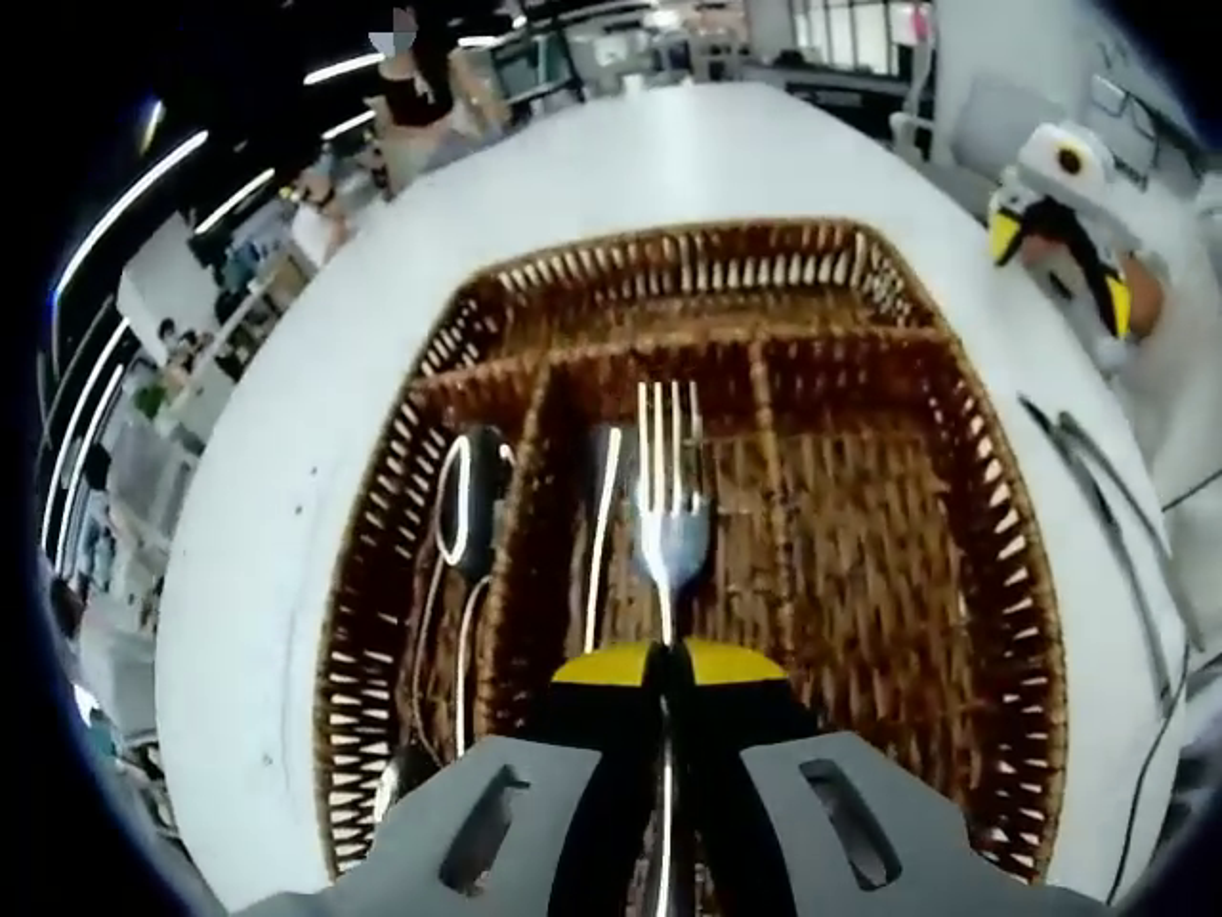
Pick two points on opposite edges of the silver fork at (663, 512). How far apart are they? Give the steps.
Real span ≈ 2.7 cm
Edges: (634, 512), (709, 512)
Span in the image = 709 − 634 = 75 px
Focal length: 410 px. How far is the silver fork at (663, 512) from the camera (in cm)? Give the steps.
Distance from the camera = focal length × real span / span in the image = 410 × 2.7 / 75 = 14.8 cm
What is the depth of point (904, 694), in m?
0.10
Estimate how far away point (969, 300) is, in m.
0.20
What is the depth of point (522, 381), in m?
0.17
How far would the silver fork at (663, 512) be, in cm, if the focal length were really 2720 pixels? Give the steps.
Distance from the camera = focal length × real span / span in the image = 2720 × 2.7 / 75 = 97.9 cm
